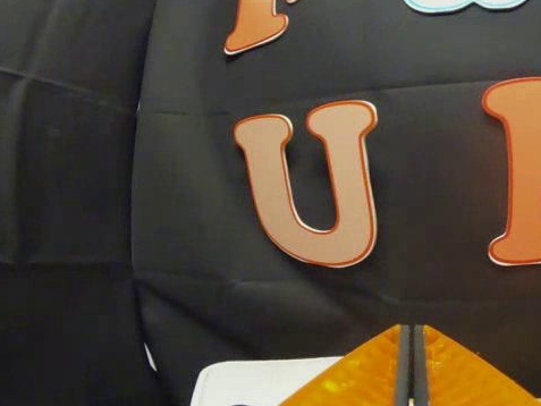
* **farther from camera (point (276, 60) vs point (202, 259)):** point (202, 259)
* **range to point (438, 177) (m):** 0.258
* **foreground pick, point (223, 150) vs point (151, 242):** point (223, 150)
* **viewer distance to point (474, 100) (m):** 0.231
